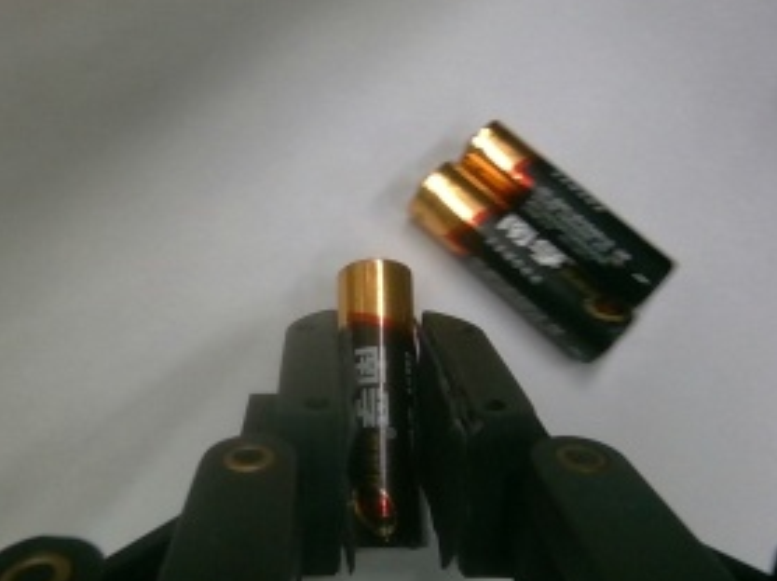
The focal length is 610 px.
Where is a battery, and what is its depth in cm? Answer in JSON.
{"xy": [375, 398], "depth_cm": 9.2}
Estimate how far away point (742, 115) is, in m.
0.165
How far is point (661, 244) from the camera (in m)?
0.144
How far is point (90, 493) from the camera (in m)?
0.104
